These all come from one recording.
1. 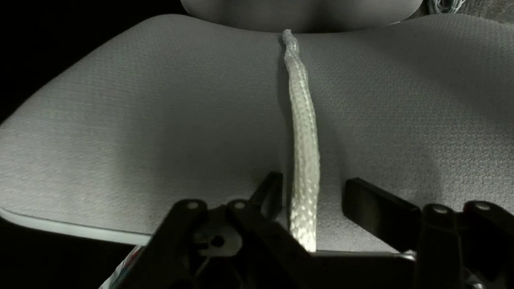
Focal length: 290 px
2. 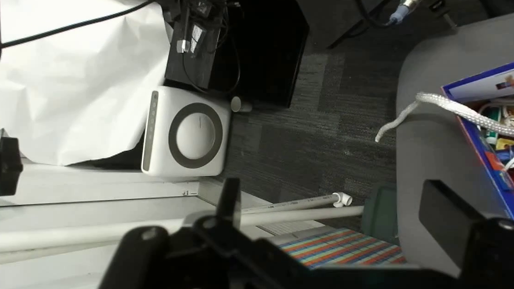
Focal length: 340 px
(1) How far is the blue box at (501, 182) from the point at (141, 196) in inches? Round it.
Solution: Approximately 68 inches
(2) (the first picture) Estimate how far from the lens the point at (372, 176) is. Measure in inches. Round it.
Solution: Approximately 6 inches
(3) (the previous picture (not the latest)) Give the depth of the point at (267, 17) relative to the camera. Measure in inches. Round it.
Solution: Approximately 24 inches
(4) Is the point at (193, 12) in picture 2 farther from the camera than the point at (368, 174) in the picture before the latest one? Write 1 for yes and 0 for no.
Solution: 1
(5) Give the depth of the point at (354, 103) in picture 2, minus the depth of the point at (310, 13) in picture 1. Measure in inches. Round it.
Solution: 33 inches
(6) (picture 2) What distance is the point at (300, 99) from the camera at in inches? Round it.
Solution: Approximately 65 inches
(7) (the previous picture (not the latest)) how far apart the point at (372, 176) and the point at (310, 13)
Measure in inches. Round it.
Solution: Approximately 20 inches
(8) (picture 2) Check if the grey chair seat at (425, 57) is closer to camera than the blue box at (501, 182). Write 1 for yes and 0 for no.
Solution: 0
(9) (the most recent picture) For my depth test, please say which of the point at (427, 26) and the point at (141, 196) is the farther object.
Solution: The point at (141, 196)
